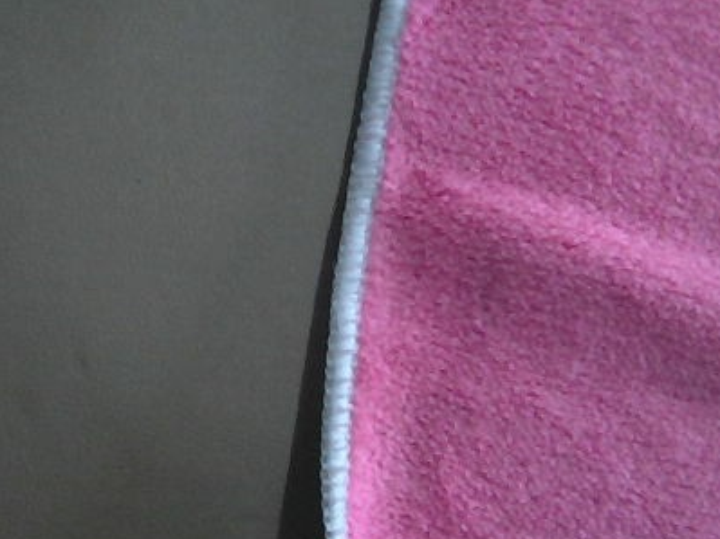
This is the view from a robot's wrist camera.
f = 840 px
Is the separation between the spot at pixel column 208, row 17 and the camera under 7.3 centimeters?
No.
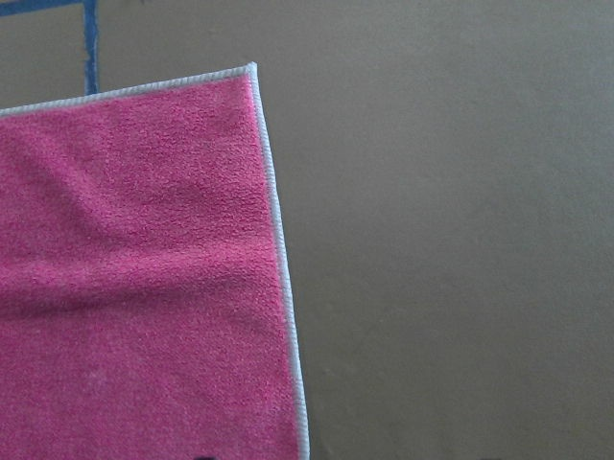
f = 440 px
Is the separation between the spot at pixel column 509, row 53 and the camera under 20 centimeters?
No.
